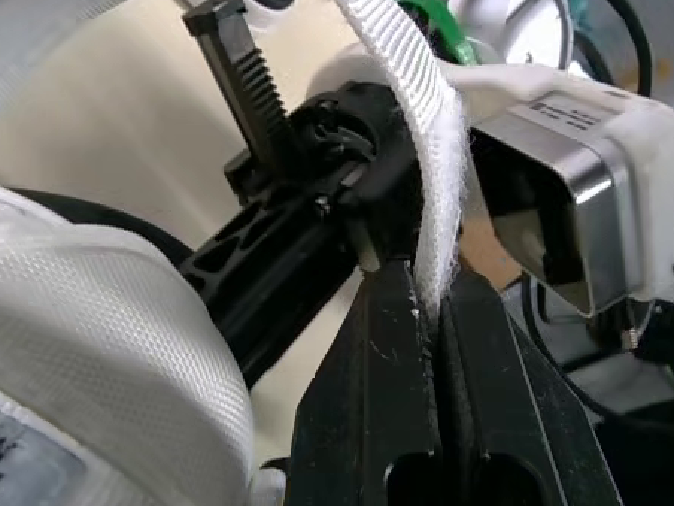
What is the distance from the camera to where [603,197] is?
10.8 cm

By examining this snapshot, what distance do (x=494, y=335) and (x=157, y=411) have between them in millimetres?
56

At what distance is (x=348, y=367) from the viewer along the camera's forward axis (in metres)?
0.069

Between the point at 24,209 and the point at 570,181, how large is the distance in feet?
0.320

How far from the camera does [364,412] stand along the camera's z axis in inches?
2.44

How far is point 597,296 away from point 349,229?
0.058m

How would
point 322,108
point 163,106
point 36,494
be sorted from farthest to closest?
point 163,106, point 322,108, point 36,494

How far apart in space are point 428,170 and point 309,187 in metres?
0.063

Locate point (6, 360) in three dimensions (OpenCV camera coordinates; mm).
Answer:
(-46, 15, 84)

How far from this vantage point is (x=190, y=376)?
0.341 ft

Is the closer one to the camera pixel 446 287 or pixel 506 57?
pixel 446 287

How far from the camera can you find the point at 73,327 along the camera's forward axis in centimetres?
9.4

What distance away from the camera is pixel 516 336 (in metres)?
0.072

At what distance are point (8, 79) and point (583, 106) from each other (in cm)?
10.7

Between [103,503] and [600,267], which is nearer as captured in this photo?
[103,503]

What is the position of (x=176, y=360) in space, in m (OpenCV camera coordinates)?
(-0.027, 0.018, 0.104)

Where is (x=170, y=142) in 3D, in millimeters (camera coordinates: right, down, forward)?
(-65, -44, 235)

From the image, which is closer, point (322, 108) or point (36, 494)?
point (36, 494)

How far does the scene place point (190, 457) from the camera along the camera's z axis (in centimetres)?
9.4

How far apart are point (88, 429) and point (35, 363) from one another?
0.012 meters

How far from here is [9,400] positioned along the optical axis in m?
0.076

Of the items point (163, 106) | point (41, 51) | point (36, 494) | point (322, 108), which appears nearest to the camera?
point (36, 494)

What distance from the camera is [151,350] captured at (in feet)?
0.331
